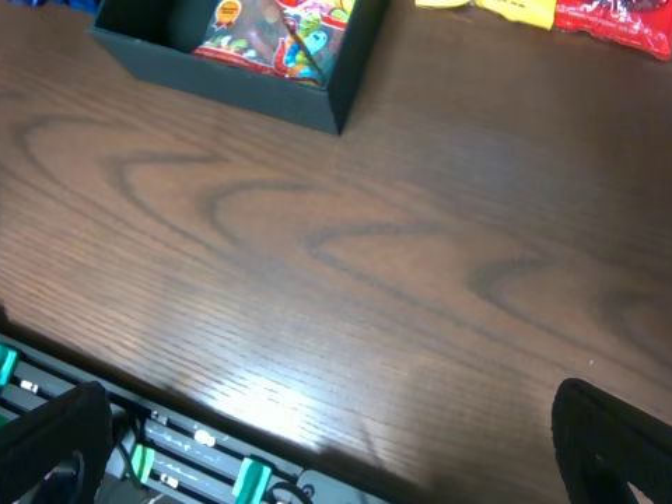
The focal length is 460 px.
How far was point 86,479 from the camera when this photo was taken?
0.288 feet

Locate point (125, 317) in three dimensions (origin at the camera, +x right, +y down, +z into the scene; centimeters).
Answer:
(-18.2, 5.6, 38.7)

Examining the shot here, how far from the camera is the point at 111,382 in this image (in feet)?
1.190

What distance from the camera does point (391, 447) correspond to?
34.8 centimetres

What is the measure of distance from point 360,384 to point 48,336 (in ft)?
0.907

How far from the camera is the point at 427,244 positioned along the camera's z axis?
36.8 cm

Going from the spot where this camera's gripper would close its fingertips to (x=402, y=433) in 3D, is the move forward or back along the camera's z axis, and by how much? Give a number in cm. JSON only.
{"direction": "forward", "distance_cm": 25.4}

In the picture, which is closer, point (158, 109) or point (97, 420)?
point (97, 420)

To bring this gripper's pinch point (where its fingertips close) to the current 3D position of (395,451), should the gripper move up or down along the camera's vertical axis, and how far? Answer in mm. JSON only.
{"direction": "down", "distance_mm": 118}

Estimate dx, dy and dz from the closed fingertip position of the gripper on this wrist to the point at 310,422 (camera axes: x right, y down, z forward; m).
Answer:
(-0.018, 0.100, 0.263)

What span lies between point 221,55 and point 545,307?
33.2 centimetres

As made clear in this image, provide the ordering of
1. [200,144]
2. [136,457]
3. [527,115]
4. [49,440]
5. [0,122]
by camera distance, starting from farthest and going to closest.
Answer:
[0,122] → [200,144] → [527,115] → [136,457] → [49,440]

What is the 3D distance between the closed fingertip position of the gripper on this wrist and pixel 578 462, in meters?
0.049

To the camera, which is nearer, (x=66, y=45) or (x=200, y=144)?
(x=200, y=144)

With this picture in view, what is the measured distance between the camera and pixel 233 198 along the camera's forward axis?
0.392 m

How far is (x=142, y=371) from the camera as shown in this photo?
37.8 cm

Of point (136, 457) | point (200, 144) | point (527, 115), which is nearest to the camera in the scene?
point (136, 457)

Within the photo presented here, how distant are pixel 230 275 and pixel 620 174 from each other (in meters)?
0.324

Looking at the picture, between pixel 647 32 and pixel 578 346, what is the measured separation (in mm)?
244

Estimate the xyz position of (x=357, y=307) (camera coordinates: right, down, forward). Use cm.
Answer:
(1.7, 4.4, 36.7)

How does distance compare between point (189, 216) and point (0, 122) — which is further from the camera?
point (0, 122)

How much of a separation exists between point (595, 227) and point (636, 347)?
94 millimetres

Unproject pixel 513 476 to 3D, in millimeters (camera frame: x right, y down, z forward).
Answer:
(130, 166, 336)

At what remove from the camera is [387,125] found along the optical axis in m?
0.386

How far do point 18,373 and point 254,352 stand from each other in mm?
198

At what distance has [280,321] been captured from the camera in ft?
1.220

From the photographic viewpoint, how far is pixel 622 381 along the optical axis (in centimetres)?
33.8
